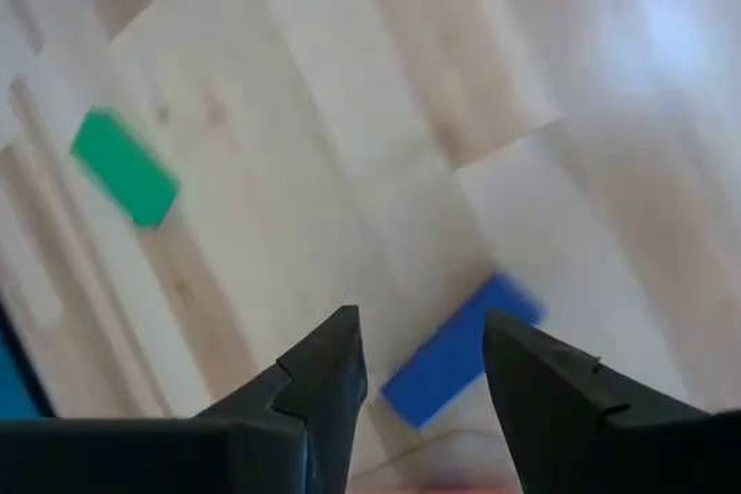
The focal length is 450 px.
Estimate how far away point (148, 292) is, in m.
0.258
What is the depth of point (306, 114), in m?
0.202
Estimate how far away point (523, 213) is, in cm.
17.4
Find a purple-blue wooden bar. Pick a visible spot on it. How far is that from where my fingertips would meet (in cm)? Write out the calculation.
Where the fingertips would meet: pixel (425, 325), depth ≈ 10.9 cm
Purple-blue wooden bar: pixel (457, 350), depth ≈ 18.2 cm
Ahead = object depth − fingertip depth = 18.2 − 10.9 = 7.3 cm
Right of the fingertips ≈ 2.0 cm
Down from the fingertips ≈ 2.2 cm
Total distance = √(ahead² + right² + down²) = √(7.3² + 2.0² + 2.2²) = 7.9 cm
